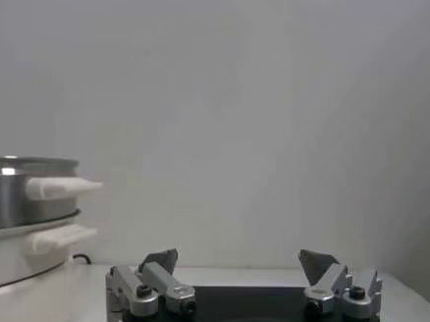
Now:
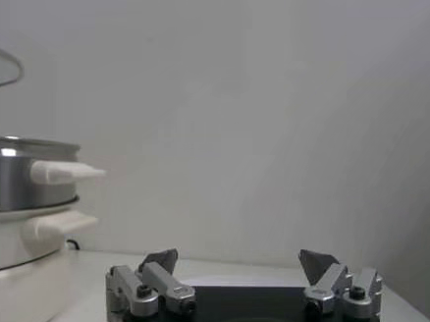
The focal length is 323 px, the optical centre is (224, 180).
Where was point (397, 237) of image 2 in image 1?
[408, 233]
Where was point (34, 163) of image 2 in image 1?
[30, 180]
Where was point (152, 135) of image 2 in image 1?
[154, 147]
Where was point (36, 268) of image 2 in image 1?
[39, 282]
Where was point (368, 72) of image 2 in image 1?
[365, 68]
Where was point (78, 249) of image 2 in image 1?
[89, 264]
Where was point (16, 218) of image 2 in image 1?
[15, 234]
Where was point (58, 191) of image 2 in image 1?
[57, 206]
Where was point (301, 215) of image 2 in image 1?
[308, 216]
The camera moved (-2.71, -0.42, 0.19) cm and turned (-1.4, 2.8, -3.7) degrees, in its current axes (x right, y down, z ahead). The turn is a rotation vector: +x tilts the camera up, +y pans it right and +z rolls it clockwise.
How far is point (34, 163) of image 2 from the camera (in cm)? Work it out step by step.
Match in image 1: (30, 180)
Lens distortion: small
With the camera's turn undone = (30, 180) rotated by (1.4, -2.8, 3.7) degrees = (8, 159)
Parallax in x = 8 − 34 = -26 px
Pixels from centre = 8 − 224 = -216 px
Depth = (focal length × move right − pixels from centre × move ahead) ÷ parallax = (323 × (-2.71) − (-216) × 0.19) ÷ (-26) = (-875.33 − (-41.04)) ÷ (-26) = -834.29 ÷ (-26) = 32.1 cm
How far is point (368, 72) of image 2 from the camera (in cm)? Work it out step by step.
Match in image 1: (365, 68)
Lens distortion: small
With the camera's turn undone = (365, 68) rotated by (1.4, -2.8, 3.7) degrees = (355, 70)
Parallax in x = 355 − 368 = -13 px
Pixels from centre = 355 − 224 = 131 px
Depth = (focal length × move right − pixels from centre × move ahead) ÷ parallax = (323 × (-2.71) − 131 × 0.19) ÷ (-13) = (-875.33 − 24.89) ÷ (-13) = -900.22 ÷ (-13) = 69.2 cm
